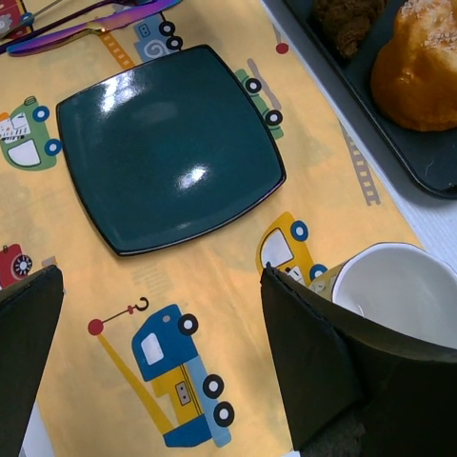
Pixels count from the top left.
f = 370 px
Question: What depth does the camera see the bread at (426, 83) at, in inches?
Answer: 12.5 inches

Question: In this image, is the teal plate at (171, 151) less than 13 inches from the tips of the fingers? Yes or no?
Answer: yes

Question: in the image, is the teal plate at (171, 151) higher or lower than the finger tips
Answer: higher

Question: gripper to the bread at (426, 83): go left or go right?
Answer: right

